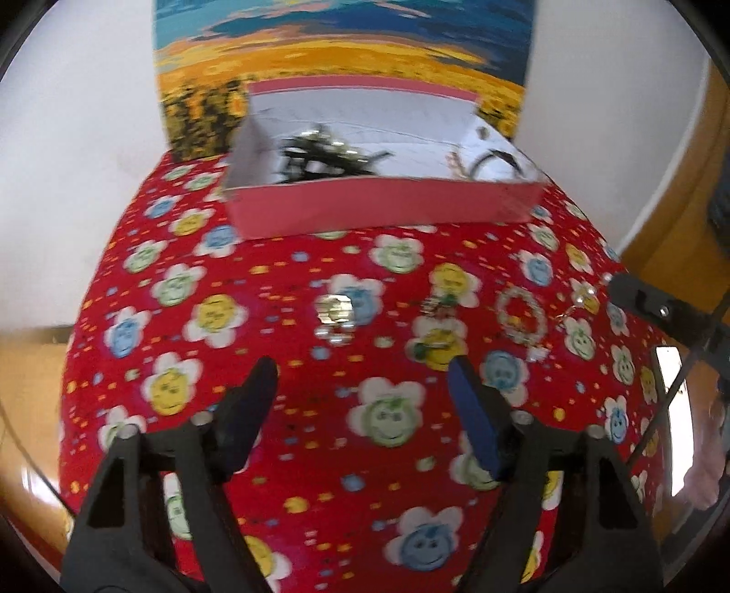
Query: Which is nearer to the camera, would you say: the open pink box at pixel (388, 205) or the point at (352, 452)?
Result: point at (352, 452)
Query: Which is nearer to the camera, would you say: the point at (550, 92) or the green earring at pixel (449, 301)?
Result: green earring at pixel (449, 301)
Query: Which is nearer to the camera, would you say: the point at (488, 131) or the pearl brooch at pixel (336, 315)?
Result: pearl brooch at pixel (336, 315)
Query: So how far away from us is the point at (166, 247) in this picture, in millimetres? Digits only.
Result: 190
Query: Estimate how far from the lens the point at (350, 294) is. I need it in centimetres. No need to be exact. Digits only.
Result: 18
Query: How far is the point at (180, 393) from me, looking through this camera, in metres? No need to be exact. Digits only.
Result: 0.13
